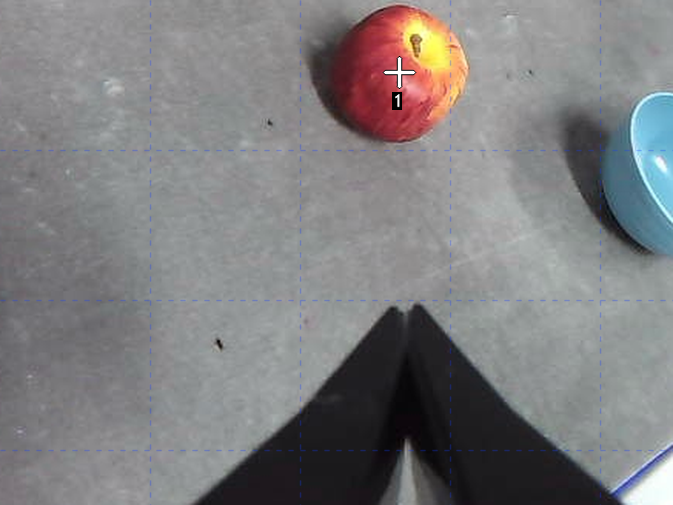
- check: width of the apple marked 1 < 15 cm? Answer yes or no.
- yes
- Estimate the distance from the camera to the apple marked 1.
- 37.0 cm
